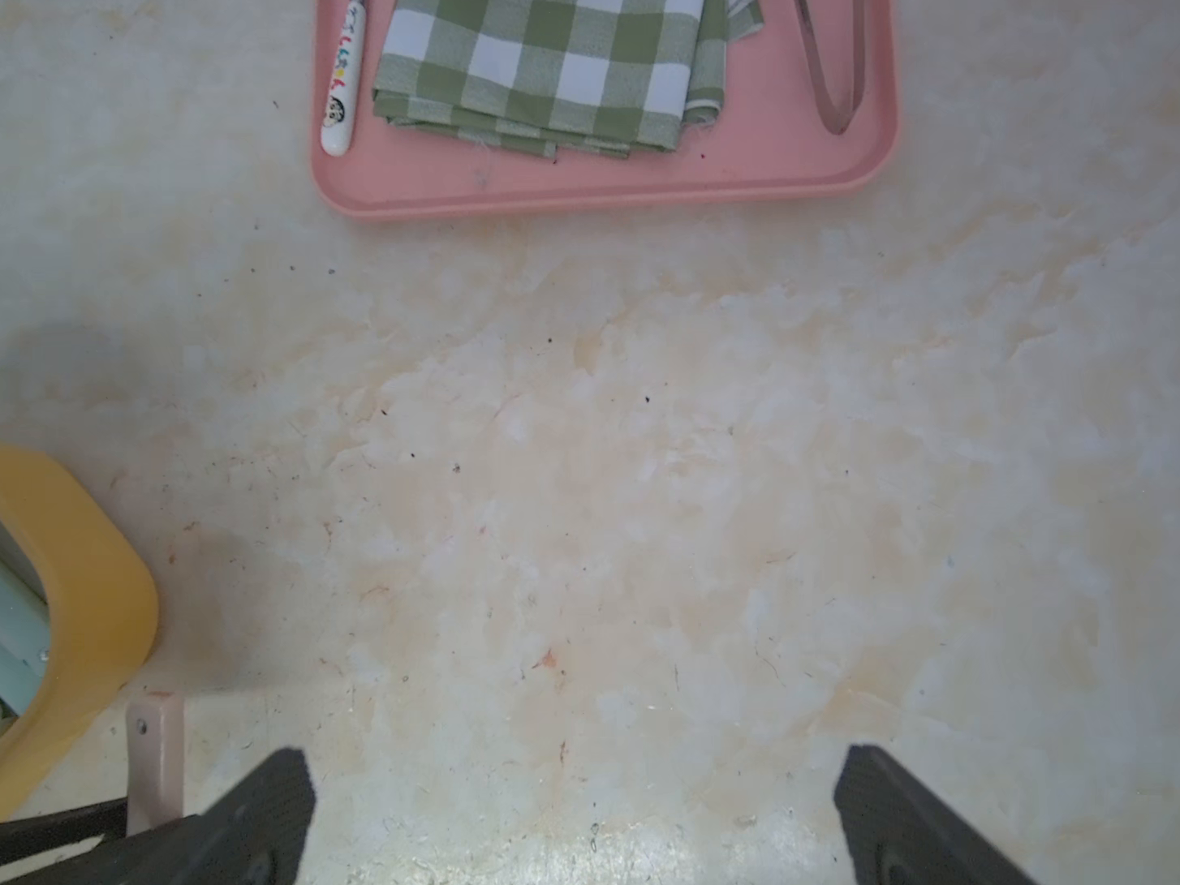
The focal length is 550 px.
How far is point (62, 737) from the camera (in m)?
0.256
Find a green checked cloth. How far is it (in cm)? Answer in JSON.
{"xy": [587, 58], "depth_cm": 28.8}
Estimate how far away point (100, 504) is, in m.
0.302
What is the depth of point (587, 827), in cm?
26.4
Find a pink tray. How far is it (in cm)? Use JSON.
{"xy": [766, 152], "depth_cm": 28.6}
